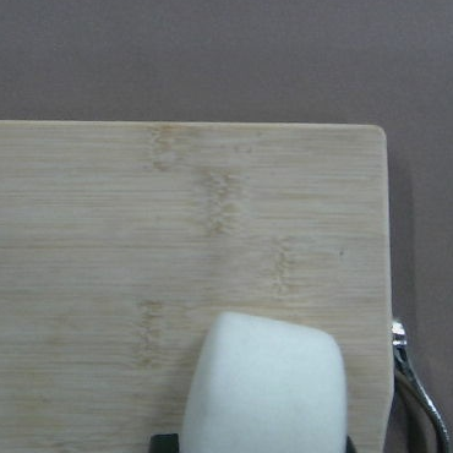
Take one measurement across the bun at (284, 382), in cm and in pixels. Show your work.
Real size ≈ 3.8 cm
Endpoints: (191, 382), (345, 382)
Apparent size = 345 − 191 = 154 px
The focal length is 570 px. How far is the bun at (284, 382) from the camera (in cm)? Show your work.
Distance from the camera = focal length × real size ÷ apparent size = 570 × 3.8 ÷ 154 = 14.1 cm
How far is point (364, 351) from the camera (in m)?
0.165
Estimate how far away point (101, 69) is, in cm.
19.0
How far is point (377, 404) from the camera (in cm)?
16.3
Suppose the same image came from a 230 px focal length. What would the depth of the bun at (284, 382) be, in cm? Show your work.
Distance from the camera = focal length × real size ÷ apparent size = 230 × 3.8 ÷ 154 = 5.7 cm
